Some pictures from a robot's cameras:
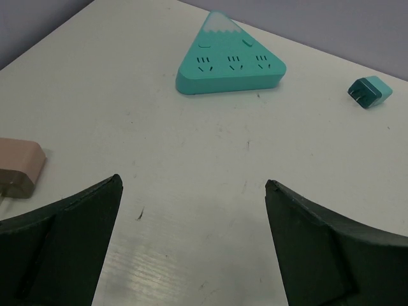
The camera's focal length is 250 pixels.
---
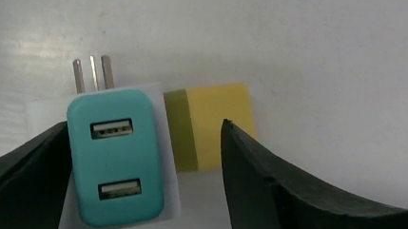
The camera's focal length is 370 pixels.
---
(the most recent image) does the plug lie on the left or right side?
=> left
